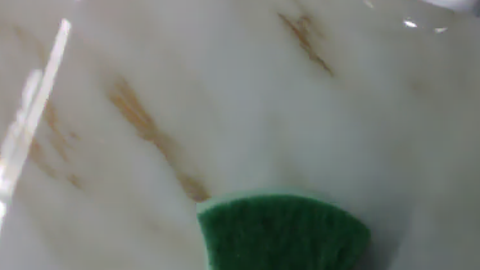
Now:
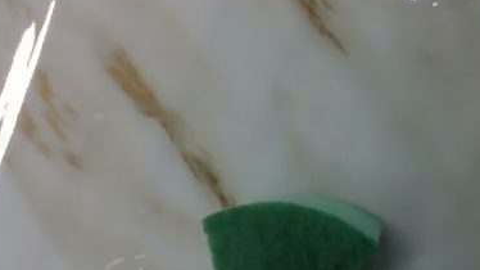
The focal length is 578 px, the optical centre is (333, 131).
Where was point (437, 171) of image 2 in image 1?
[425, 194]
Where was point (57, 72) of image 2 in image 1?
[63, 99]
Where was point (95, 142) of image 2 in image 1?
[97, 165]
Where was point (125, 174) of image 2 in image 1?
[125, 196]
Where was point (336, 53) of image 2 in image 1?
[327, 78]
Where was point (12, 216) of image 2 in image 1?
[18, 237]
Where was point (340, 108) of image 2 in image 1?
[330, 132]
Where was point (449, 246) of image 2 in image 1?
[438, 268]
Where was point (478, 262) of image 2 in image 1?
out of view
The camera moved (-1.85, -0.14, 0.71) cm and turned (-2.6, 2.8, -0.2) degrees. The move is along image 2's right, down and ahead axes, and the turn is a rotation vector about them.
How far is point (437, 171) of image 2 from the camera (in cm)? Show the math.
Match in image 1: (425, 194)
Lens distortion: small
With the camera's turn undone = (425, 194) rotated by (2.6, -2.8, 0.2) degrees = (396, 168)
Disparity in x = 396 - 437 = -41 px
Pixels from centre = 396 - 333 = 63 px
Depth = (focal length * move right - pixels from centre * move ahead) / disparity = (578 * (-1.85) - 63 * 0.71) / (-41) = (-1069.3 - 44.73) / (-41) = -1114.03 / (-41) = 27.2 cm
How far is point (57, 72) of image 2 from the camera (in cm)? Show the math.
Match in image 1: (63, 99)
Lens distortion: small
With the camera's turn undone = (63, 99) rotated by (2.6, -2.8, 0.2) degrees = (27, 70)
Disparity in x = 27 - 57 = -30 px
Pixels from centre = 27 - 333 = -306 px
Depth = (focal length * move right - pixels from centre * move ahead) / disparity = (578 * (-1.85) - (-306) * 0.71) / (-30) = (-1069.3 - (-217.26)) / (-30) = -852.04 / (-30) = 28.4 cm
